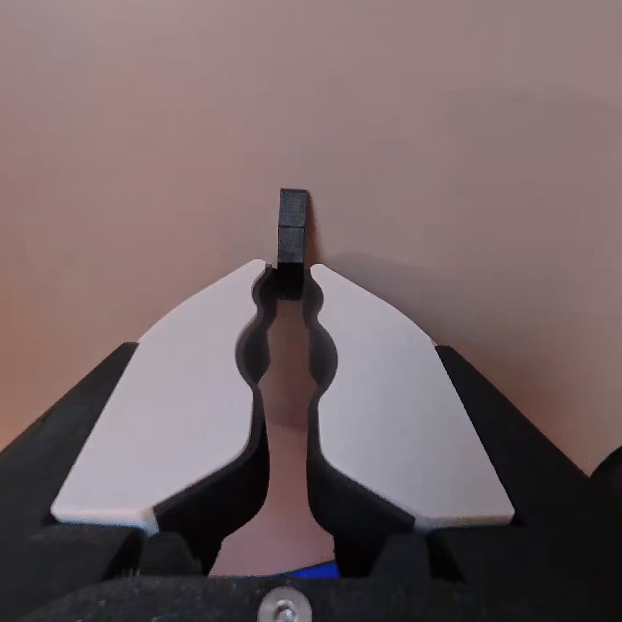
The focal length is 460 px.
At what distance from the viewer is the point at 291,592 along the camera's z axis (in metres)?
0.052

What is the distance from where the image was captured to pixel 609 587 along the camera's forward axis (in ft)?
0.191

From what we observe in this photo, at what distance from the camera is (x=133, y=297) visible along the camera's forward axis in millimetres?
155

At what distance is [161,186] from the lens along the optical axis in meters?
0.136

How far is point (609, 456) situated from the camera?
0.692 feet

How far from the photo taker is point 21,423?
182 millimetres

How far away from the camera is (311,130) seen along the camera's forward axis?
0.426ft

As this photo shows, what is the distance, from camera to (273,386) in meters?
0.180

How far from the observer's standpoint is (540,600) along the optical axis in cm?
5.6
